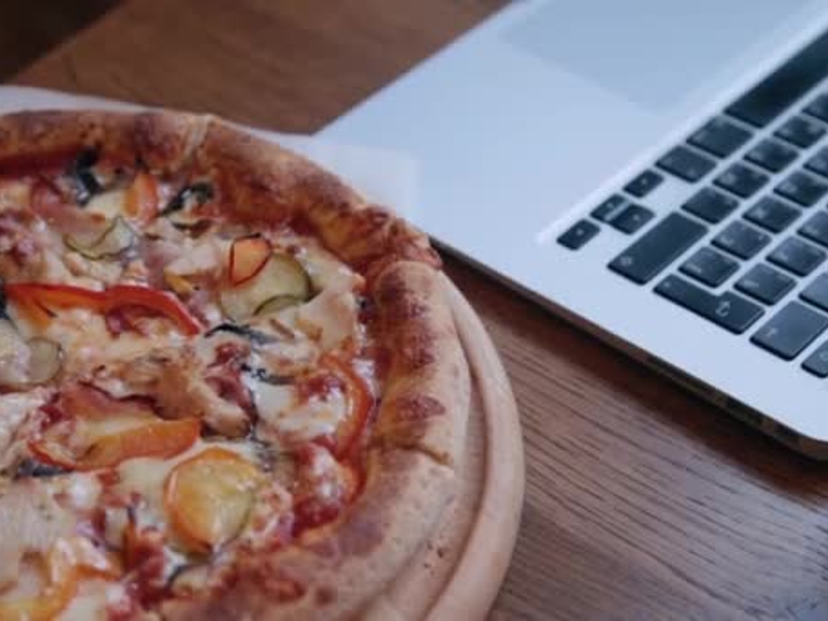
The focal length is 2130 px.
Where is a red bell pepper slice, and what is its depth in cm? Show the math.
Pixel: (98, 302)
Edges: (6, 293), (198, 322)
Size in pixels = √((198 - 6)² + (322 - 293)²) = 194 px
True size ≈ 7.4 cm
Depth = focal length × true size / size in pixels = 2130 × 7.4 / 194 = 81.2 cm
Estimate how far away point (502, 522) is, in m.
0.75
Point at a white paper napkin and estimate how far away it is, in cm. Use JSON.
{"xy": [8, 98], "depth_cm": 95.0}
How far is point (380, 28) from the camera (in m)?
1.02
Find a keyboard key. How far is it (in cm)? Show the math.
Pixel: (658, 247)
Edges: (618, 273), (696, 222)
Size in pixels = √((696 - 618)² + (273 - 222)²) = 93 px
True size ≈ 3.7 cm
Depth = focal length × true size / size in pixels = 2130 × 3.7 / 93 = 84.7 cm
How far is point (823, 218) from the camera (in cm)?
85.9
